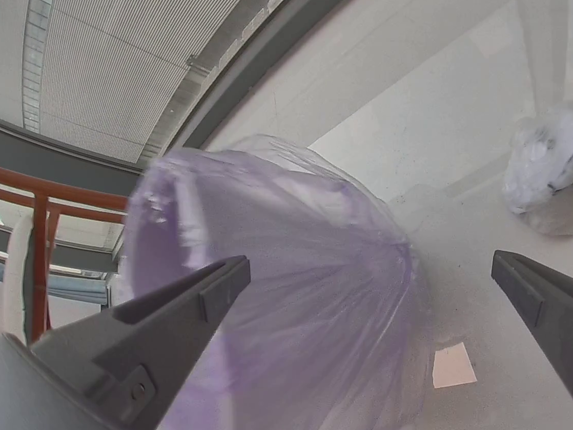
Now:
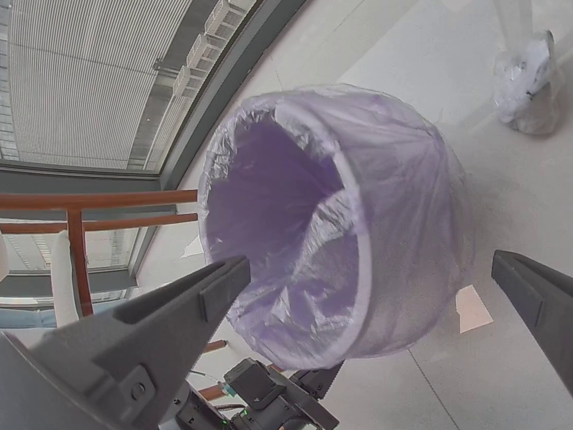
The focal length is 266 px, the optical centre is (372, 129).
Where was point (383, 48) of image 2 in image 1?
[386, 88]
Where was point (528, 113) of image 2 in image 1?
[545, 209]
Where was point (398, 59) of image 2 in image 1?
[401, 104]
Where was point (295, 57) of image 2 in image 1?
[297, 80]
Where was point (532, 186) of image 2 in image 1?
hidden
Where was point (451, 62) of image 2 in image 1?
[461, 119]
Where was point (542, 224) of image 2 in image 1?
[534, 344]
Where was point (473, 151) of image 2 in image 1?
[468, 236]
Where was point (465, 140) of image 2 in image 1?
[460, 220]
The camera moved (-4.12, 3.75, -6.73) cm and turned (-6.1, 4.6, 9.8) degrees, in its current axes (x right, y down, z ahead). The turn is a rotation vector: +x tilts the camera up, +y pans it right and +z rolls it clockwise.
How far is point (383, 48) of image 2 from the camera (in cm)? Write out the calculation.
Match in image 1: (386, 88)
Lens distortion: small
With the camera's turn undone = (386, 88) rotated by (6.1, -4.6, -9.8) degrees = (355, 59)
Shift in x = 355 - 383 = -28 px
Pixels from centre = 355 - 372 = -17 px
Depth = (focal length × move right - pixels from centre × move ahead) / shift = (266 × (-4.12) - (-17) × (-6.73)) / (-28) = (-1095.92 - 114.41) / (-28) = -1210.33 / (-28) = 43.2 cm
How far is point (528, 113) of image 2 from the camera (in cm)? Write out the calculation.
Match in image 1: (545, 209)
Lens distortion: too large to triangulate
Depth by eye ≈ 26.3 cm
